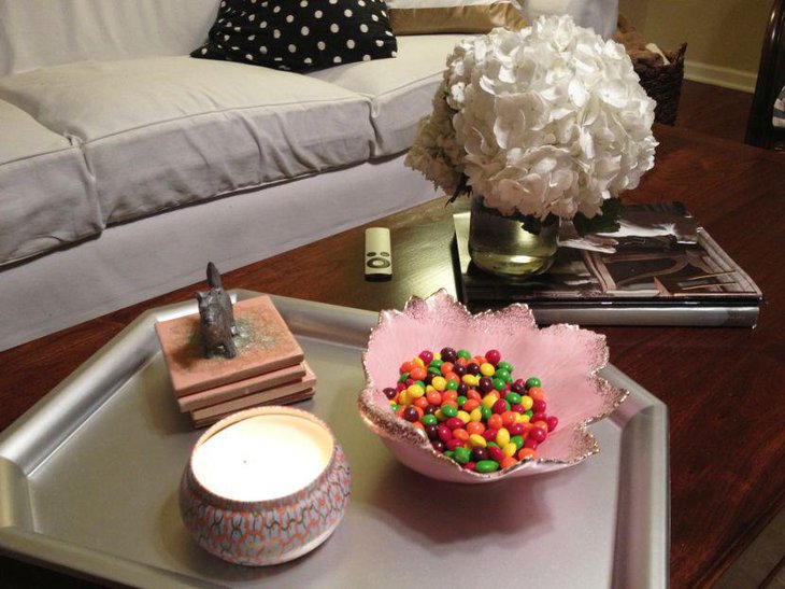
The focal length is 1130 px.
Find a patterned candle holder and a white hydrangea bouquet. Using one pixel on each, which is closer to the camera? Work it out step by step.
Patterned candle holder: at (263, 487), depth ≈ 80.6 cm
White hydrangea bouquet: at (539, 124), depth ≈ 99.4 cm
Comparison: 80.6 < 99.4
Closer: patterned candle holder
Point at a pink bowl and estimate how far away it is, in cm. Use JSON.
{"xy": [519, 348], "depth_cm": 96.3}
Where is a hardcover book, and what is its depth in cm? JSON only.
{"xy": [623, 276], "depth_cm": 114.3}
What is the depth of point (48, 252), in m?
1.509
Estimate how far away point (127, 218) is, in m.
1.569
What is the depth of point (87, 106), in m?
1.533
